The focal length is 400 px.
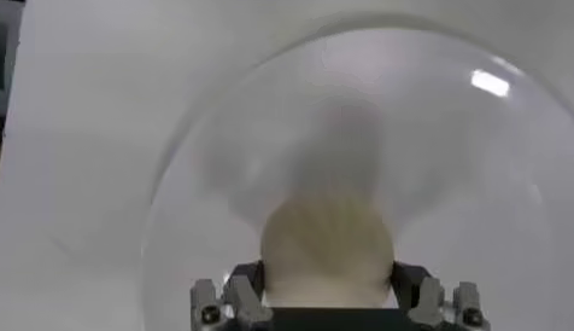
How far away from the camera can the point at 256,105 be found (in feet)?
0.83

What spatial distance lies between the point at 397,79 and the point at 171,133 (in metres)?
0.15

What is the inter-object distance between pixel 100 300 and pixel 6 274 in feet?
0.20

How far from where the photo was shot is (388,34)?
250 mm

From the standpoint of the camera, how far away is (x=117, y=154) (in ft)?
0.87

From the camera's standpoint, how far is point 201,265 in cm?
25.6

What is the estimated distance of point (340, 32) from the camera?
27.4 centimetres

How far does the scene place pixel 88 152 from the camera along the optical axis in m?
0.27

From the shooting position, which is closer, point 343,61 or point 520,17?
point 343,61

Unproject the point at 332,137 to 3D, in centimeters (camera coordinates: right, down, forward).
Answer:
(3.0, -1.9, 26.1)

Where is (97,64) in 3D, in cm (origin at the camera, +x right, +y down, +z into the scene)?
(-12.5, -6.6, 26.9)

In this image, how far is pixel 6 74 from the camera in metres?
0.77

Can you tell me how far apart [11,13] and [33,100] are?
634 millimetres

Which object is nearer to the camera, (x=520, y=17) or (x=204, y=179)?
(x=204, y=179)

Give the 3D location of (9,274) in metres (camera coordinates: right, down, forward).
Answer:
(-0.178, 0.070, 0.260)

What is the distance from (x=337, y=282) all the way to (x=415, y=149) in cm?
10.9

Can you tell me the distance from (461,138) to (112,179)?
0.23m

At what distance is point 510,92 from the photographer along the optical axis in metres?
0.25

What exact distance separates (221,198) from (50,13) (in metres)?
0.17

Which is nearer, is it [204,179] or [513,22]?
[204,179]

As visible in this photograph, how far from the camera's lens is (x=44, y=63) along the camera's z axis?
0.27 metres
